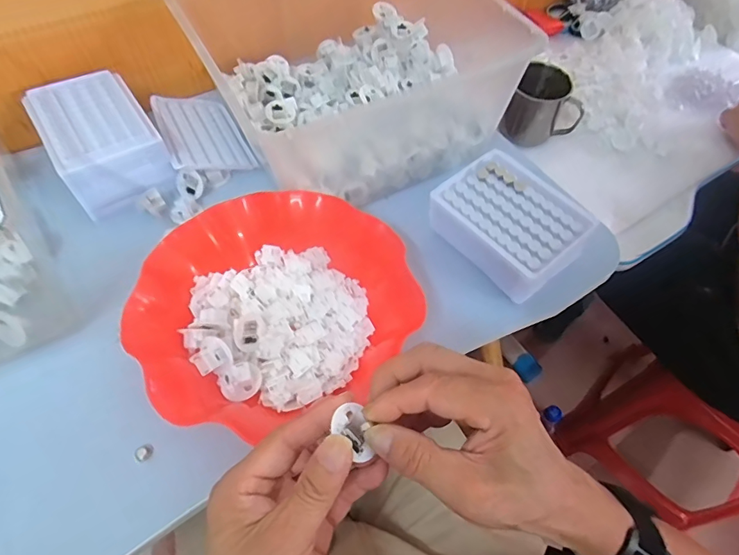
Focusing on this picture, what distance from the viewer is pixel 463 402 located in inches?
9.01

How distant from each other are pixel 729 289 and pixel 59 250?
0.817 m

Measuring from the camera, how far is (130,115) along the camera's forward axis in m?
0.490

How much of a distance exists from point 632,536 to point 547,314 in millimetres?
231

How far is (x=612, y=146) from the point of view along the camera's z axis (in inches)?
24.72

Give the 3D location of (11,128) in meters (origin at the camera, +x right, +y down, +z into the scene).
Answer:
(-0.382, -0.157, 0.530)

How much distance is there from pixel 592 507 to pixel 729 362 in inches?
22.06

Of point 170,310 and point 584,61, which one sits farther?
point 584,61

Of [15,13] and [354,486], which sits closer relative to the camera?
[354,486]

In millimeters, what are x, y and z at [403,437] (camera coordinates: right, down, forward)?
(19, 88, 242)

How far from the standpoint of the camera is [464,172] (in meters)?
0.461

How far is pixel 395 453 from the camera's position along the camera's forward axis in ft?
0.787

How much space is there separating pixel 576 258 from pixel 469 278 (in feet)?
0.367

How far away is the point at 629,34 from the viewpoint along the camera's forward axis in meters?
0.726

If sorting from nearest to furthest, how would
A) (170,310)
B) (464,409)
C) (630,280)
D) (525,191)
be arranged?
(464,409)
(170,310)
(525,191)
(630,280)

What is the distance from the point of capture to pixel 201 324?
1.259 ft

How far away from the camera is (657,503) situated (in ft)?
2.746

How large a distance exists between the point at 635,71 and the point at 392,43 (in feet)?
1.231

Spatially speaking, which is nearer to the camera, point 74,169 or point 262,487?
point 262,487

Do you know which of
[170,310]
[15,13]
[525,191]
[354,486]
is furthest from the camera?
[15,13]

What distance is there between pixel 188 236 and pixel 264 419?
0.175 metres

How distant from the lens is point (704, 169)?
0.622 meters

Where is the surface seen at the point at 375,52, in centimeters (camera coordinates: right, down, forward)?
(1.0, -28.1, 59.7)
